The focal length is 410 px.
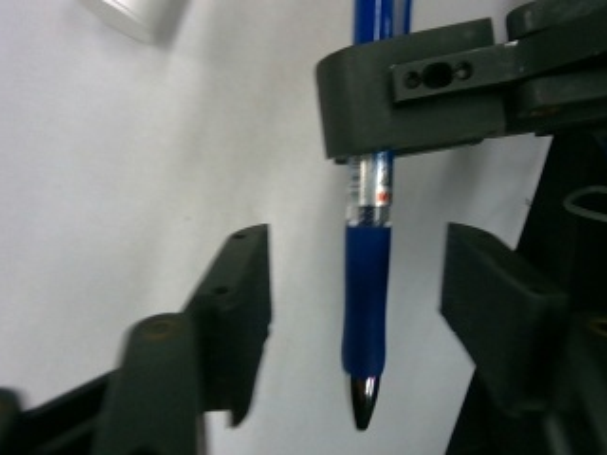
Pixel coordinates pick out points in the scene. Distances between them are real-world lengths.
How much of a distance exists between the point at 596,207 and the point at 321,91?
20.1 centimetres

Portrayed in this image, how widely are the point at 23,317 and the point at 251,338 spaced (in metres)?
0.13

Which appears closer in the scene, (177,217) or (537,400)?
(537,400)

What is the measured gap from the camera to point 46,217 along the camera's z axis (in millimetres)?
160

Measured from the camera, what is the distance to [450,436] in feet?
0.62

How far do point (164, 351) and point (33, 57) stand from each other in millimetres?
144

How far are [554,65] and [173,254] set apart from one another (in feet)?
0.46

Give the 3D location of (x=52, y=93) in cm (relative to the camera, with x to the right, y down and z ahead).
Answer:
(-9.2, -4.9, 15.6)

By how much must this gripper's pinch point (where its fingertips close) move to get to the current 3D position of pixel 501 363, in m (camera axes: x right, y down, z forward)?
(0.022, 0.018, -0.037)

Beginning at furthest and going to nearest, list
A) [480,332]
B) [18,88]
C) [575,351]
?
[18,88] → [480,332] → [575,351]

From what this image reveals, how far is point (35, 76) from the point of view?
0.15 meters

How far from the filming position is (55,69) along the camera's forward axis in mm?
155

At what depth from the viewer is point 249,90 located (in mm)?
164

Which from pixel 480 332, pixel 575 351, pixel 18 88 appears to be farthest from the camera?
pixel 18 88

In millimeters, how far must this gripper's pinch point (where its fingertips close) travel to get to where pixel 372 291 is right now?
18

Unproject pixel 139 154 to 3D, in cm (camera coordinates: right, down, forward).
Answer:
(-6.3, -2.8, 16.2)

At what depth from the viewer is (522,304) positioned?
70 mm

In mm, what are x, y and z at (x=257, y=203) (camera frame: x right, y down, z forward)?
(-19, -10, 169)

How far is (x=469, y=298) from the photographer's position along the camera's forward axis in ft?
0.29

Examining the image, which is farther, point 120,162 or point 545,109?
point 120,162

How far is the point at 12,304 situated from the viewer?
0.531 ft

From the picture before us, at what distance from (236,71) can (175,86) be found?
0.078 feet

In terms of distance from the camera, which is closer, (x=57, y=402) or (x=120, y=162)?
(x=57, y=402)

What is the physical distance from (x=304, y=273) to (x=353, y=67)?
0.10 meters

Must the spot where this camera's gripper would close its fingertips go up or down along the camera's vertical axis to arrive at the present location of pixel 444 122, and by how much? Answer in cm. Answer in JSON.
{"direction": "up", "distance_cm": 3.2}

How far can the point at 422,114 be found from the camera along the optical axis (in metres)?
0.09

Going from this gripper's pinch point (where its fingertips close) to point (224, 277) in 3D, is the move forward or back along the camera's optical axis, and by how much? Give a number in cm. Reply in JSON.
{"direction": "back", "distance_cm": 3.3}
